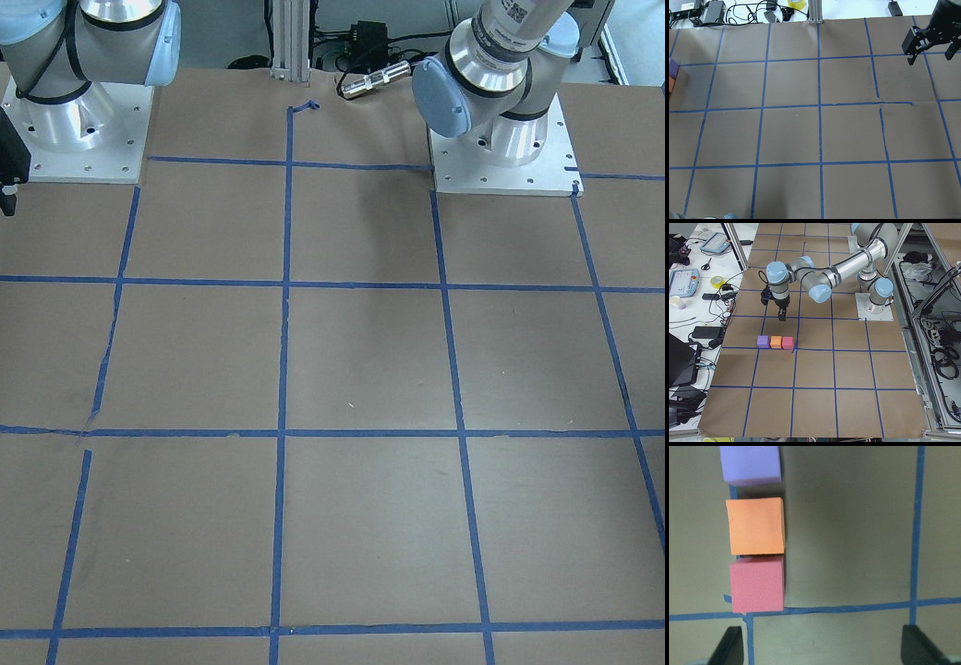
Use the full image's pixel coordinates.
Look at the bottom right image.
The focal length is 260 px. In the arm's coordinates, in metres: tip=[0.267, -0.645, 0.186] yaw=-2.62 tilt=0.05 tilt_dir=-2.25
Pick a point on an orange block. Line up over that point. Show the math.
Orange block: pixel (757, 525)
Going straight down, the gripper lands at: (808, 565)
Gap right in the picture: about -0.060 m
Gap up in the picture: about 0.056 m
Picture right, in the arm's axes = (cos(yaw), sin(yaw)) = (cos(-2.62), sin(-2.62)) = (-0.867, -0.498)
Picture up, in the arm's axes = (-sin(yaw), cos(yaw)) = (0.498, -0.867)
Move = gap right * picture right + gap up * picture up = -0.060 * (-0.867, -0.498) + 0.056 * (0.498, -0.867) = (0.080, -0.019) m
New position = tip + move = (0.267, -0.645) + (0.080, -0.019) = (0.347, -0.664) m
Distance to move = sqrt(0.080^2 + (-0.019)^2) = 0.082 m
Lined up before moving (within 0.02 m)? 0.082 >= 0.02, so no
